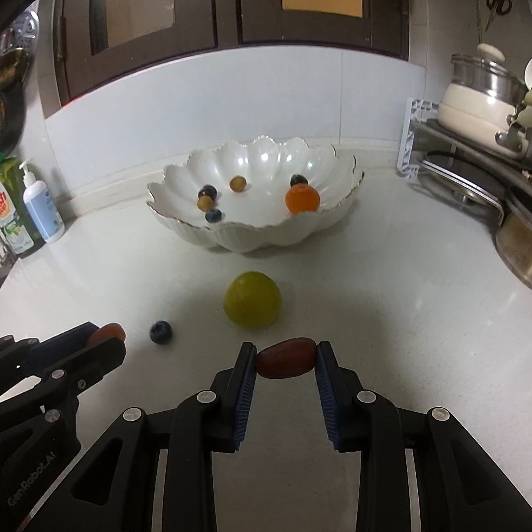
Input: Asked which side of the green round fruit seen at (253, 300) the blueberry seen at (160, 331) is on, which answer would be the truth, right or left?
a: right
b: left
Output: b
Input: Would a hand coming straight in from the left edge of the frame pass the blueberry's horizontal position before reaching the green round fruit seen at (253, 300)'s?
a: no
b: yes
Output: b
